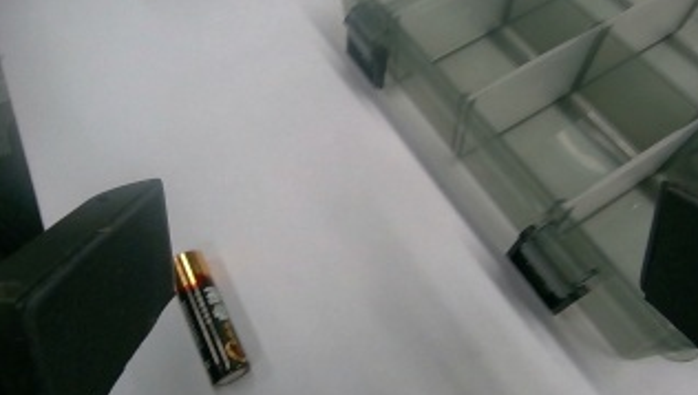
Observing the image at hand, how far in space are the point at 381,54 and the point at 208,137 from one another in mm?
88

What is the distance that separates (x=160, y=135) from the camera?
224 millimetres

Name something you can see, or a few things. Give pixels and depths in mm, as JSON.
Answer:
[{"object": "loose battery", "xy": [213, 316], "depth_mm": 172}]

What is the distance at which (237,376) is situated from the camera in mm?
174

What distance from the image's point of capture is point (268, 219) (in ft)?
0.66

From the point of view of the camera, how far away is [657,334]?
0.426 feet

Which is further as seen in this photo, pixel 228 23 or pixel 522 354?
pixel 228 23

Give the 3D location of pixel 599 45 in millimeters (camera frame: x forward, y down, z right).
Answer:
(180, -59, 97)

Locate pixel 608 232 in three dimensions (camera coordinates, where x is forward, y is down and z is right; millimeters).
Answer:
(182, 13, 99)

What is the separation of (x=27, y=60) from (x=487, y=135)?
9.49 inches

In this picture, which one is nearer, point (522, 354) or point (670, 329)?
point (670, 329)

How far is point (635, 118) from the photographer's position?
184 mm

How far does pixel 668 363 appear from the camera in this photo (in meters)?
0.16

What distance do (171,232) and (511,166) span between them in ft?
0.45

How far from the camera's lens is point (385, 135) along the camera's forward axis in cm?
21.2

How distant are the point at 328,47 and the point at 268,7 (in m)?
0.04

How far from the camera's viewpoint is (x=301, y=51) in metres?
0.24

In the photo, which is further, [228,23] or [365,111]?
[228,23]
